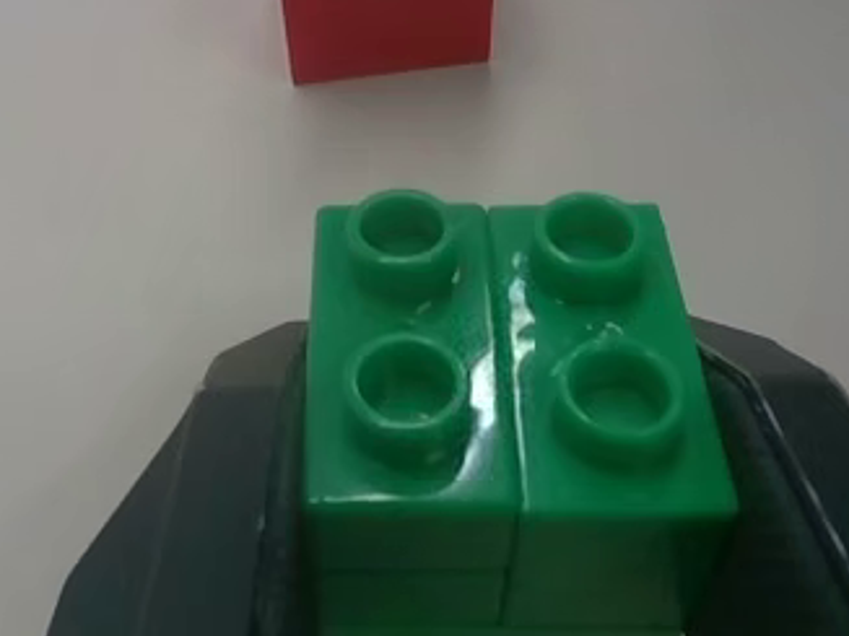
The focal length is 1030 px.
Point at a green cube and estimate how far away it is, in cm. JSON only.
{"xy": [411, 478], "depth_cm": 7.2}
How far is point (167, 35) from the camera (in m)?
0.169
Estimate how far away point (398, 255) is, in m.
0.081
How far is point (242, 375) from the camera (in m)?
0.078
